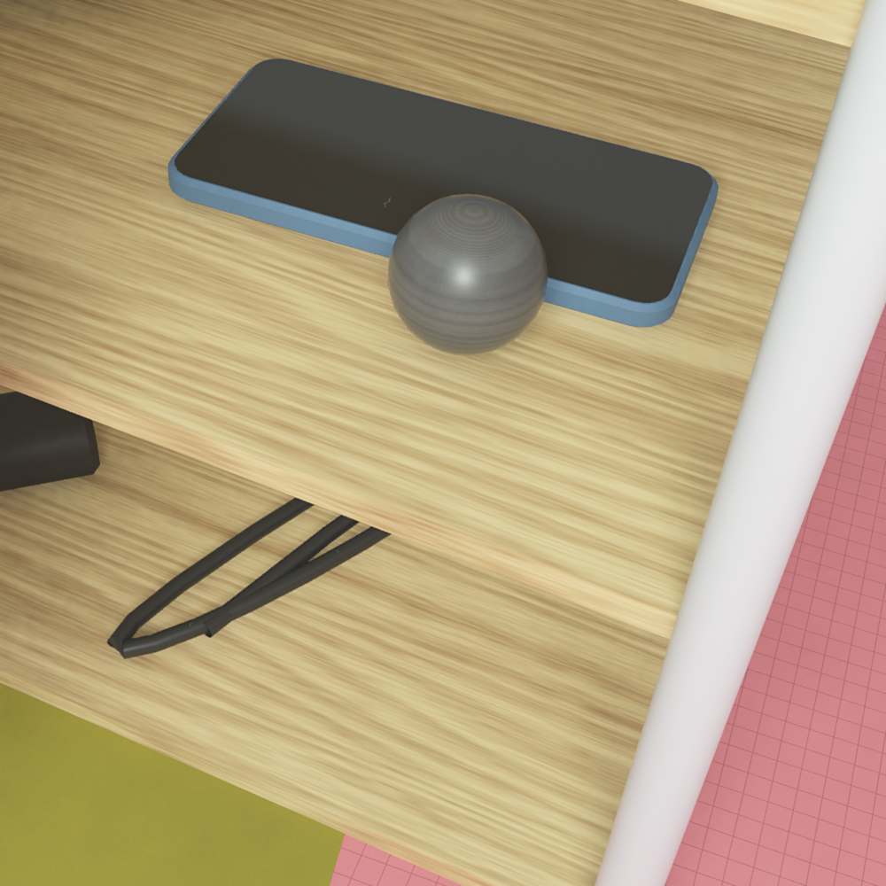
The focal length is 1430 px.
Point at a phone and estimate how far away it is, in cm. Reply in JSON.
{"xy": [433, 148], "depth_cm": 41.3}
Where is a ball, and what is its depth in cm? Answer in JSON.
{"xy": [467, 275], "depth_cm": 33.6}
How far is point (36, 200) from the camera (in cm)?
39.7
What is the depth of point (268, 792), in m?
0.445
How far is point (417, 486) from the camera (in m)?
0.333
